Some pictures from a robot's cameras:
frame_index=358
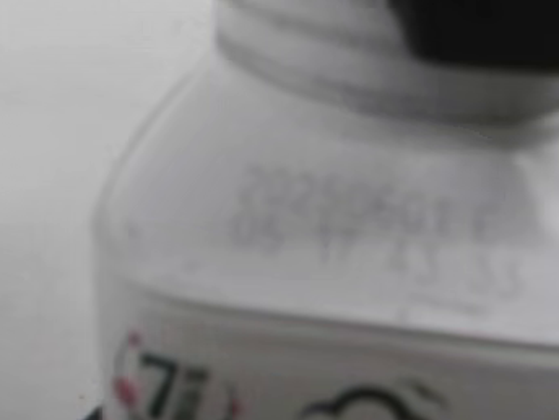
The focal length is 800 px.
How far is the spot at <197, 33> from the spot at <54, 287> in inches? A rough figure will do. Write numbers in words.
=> six inches
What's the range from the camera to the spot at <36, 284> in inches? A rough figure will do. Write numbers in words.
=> eight inches
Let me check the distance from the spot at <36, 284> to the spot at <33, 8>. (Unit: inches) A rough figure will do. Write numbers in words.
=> seven inches
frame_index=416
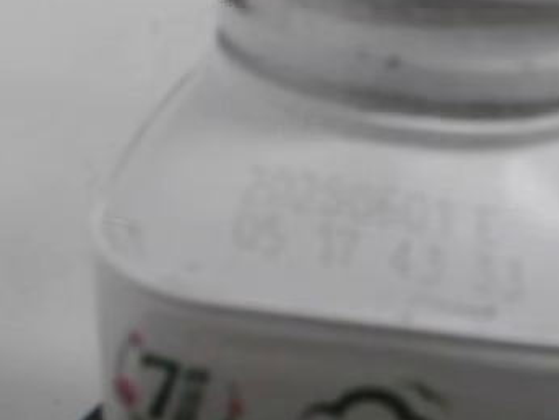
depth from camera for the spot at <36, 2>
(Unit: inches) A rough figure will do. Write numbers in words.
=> fourteen inches
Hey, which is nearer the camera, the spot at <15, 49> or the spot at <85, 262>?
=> the spot at <85, 262>
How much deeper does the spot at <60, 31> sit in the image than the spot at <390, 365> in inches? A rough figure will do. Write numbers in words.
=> eleven inches
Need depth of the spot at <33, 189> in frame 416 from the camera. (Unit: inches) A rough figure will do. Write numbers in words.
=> ten inches
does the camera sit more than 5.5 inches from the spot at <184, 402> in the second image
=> no
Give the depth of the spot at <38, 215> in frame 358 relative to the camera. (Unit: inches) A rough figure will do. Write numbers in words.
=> nine inches
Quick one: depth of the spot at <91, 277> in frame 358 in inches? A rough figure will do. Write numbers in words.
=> eight inches
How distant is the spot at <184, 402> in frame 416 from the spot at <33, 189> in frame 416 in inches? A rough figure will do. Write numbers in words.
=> eight inches
